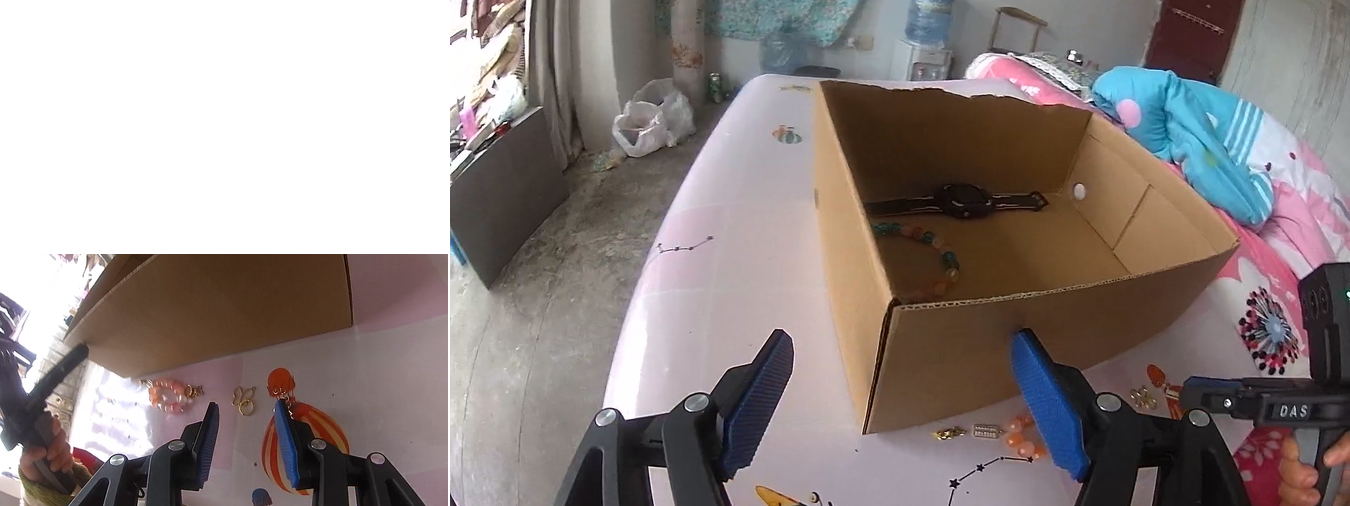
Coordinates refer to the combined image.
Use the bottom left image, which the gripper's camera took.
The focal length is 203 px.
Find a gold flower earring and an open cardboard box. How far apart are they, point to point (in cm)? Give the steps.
Gold flower earring: at (244, 402), depth ≈ 15.7 cm
Open cardboard box: at (230, 279), depth ≈ 10.8 cm
Offset across the image ≈ 8.0 cm
Depth offset = 15.7 - 10.8 = 4.9 cm
Total distance = sqrt(offset across the image^2 + depth offset^2) = sqrt(8.0^2 + 4.9^2) = 9.4 cm
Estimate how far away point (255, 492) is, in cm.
12.0
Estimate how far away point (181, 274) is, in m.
0.10
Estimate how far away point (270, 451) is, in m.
0.13
